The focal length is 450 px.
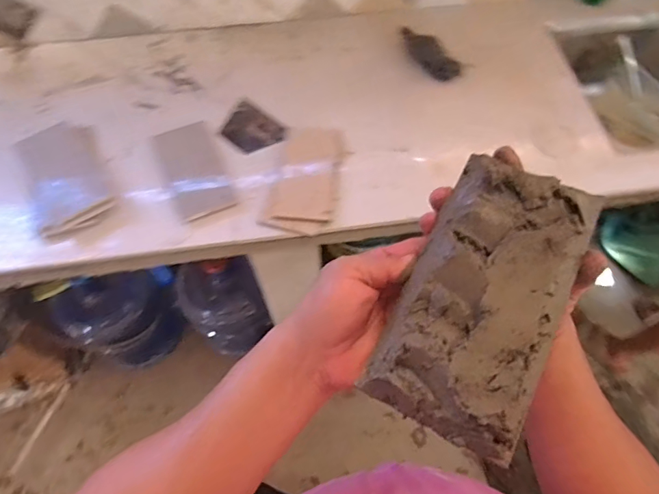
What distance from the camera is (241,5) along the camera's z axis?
95.6cm

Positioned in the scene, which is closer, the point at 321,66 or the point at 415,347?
the point at 415,347

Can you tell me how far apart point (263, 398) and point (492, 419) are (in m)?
0.152

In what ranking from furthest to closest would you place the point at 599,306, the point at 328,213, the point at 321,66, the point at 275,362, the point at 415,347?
the point at 599,306 > the point at 321,66 > the point at 328,213 > the point at 275,362 > the point at 415,347

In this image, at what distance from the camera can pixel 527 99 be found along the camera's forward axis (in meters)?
0.886

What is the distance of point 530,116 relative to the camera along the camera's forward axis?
2.852 feet

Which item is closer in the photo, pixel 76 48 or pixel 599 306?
pixel 76 48

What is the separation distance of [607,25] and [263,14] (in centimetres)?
80.6

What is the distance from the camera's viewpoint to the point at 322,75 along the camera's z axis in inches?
39.02

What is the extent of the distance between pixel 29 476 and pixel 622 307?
2005 mm

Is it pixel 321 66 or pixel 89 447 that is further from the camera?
pixel 89 447

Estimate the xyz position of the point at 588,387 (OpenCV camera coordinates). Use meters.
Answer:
(0.217, 0.118, 0.372)

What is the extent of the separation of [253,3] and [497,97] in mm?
546

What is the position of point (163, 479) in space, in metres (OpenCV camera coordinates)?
(-0.111, 0.156, 0.306)

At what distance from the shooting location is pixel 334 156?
839mm

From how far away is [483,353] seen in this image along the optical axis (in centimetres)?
26.6

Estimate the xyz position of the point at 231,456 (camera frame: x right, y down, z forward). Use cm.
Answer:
(-6.8, 14.6, 31.5)

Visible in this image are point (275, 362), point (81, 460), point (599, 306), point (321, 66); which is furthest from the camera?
point (599, 306)

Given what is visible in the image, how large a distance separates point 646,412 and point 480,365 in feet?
4.907

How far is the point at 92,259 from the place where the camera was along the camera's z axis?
30.06 inches

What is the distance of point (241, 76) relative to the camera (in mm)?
976

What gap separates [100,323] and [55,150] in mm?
601

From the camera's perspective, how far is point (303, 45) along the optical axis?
3.295 ft
